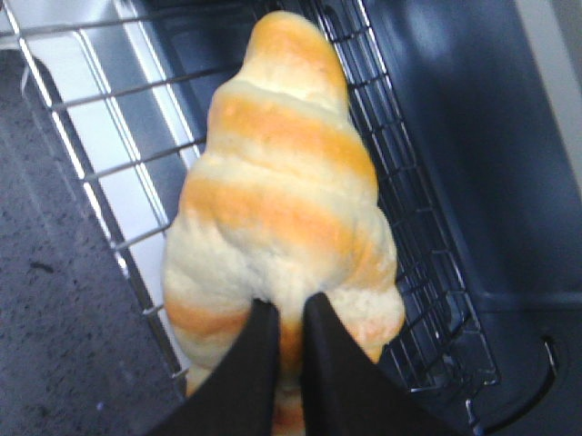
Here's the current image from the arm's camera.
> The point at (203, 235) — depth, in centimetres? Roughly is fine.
12 centimetres
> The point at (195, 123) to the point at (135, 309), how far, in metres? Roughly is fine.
0.09 metres
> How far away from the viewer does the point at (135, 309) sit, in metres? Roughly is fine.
0.21 metres
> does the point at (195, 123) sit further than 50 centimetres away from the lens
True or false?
False
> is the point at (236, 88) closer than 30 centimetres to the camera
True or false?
True
